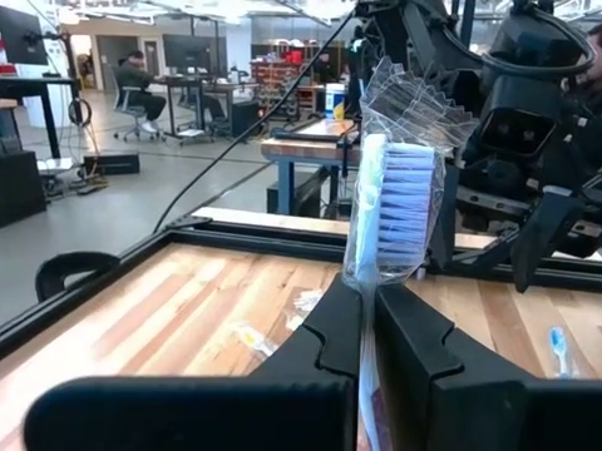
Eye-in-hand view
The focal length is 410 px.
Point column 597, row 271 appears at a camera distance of 22.3 inches.
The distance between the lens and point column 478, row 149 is 12.4 inches.
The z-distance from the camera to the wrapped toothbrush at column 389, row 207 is 3.9 inches.
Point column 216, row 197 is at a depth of 141.5 inches.
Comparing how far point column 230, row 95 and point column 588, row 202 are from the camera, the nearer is point column 588, row 202.
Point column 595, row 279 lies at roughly 21.2 inches from the camera.
